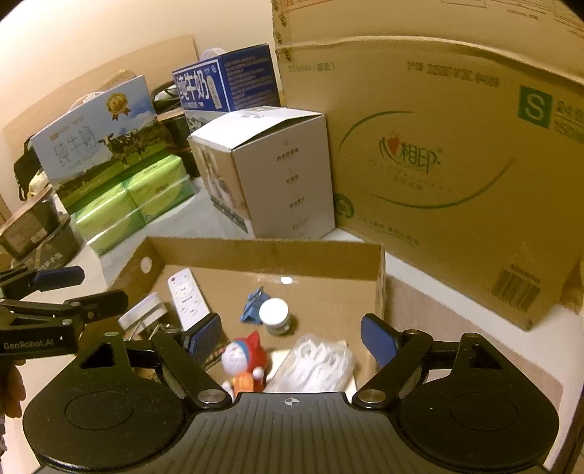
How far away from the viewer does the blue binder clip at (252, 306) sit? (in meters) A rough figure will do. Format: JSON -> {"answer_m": 0.32}
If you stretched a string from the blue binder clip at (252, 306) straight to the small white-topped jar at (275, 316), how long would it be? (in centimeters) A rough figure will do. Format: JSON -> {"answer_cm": 5}
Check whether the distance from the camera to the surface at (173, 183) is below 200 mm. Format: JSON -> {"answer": false}
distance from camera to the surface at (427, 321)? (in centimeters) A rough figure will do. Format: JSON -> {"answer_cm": 28}
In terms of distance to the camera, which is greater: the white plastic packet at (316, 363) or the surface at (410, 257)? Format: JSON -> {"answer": "surface at (410, 257)"}
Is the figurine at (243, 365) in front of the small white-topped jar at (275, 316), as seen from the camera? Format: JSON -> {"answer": true}
